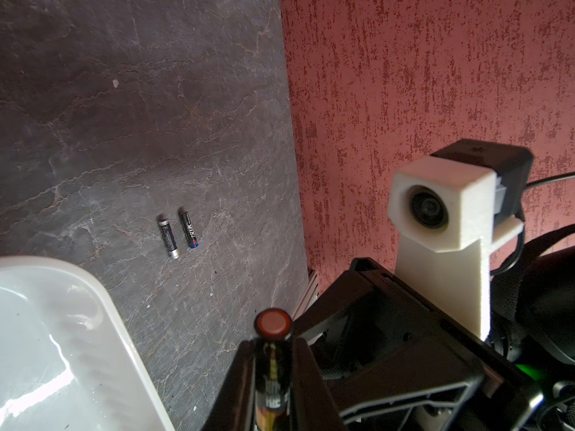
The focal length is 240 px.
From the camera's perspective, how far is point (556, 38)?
0.46 m

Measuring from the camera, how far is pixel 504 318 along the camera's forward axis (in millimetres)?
165

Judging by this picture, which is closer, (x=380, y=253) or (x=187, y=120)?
(x=187, y=120)

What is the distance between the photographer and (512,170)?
0.10 m

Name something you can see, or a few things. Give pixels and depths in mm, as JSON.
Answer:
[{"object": "tabletop", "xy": [79, 112], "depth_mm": 185}, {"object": "held battery", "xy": [272, 325], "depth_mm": 83}]

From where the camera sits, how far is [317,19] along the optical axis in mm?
593

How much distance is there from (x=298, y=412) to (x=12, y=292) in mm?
197

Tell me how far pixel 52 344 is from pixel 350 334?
20.6cm

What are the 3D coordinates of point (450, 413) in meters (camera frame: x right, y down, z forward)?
(0.068, 0.078, 0.106)

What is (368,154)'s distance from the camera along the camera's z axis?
629 mm

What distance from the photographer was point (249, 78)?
42.9 cm

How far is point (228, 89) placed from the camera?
14.64 inches

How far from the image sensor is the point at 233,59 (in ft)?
1.26

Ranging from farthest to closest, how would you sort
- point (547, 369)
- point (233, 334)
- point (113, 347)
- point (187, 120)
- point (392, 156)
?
point (392, 156), point (233, 334), point (187, 120), point (547, 369), point (113, 347)

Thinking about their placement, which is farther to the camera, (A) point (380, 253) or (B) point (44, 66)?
(A) point (380, 253)

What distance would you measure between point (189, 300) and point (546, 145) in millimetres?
699

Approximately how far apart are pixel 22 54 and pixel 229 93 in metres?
0.25

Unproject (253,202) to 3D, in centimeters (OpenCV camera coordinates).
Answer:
(-6.3, -2.2, 43.1)
